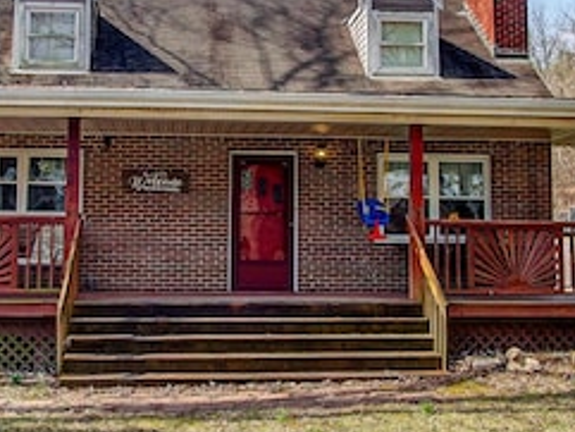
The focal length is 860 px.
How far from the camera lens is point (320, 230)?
12.9 meters

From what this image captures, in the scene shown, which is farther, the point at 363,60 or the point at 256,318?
the point at 363,60

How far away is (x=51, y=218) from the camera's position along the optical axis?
996 cm

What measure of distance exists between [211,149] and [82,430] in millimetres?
6394

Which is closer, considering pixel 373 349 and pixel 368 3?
pixel 373 349

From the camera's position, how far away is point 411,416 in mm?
7595

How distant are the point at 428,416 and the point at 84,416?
2.99 metres

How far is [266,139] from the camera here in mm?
12883

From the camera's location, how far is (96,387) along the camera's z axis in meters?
8.82

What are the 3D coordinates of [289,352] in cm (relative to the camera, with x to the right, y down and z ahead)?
(1, 150, 957)

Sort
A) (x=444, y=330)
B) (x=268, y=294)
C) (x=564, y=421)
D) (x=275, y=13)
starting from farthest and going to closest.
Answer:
(x=275, y=13) → (x=268, y=294) → (x=444, y=330) → (x=564, y=421)

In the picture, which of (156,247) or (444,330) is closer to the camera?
(444,330)

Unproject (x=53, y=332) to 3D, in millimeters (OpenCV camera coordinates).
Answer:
(-2794, 1391, 10130)

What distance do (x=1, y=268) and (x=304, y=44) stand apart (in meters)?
6.61

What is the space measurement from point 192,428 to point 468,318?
14.6ft

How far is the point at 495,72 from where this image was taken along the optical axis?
1398 centimetres

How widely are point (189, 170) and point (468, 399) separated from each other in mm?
5885

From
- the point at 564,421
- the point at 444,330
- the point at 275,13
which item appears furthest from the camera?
the point at 275,13

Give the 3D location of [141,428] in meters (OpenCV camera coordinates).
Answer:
(-1.21, 1.76, 7.11)

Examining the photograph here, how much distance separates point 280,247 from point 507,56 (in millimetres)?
5047

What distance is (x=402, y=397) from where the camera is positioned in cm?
839

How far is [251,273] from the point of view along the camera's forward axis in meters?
12.8

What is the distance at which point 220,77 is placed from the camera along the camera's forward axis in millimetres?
13043
